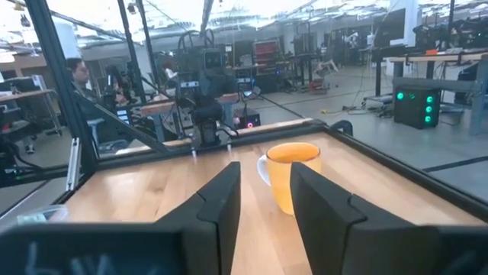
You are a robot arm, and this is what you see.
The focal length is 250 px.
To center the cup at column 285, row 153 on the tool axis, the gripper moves 0.061 m right and 0.123 m down.
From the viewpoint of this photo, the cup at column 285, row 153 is 0.431 m away.
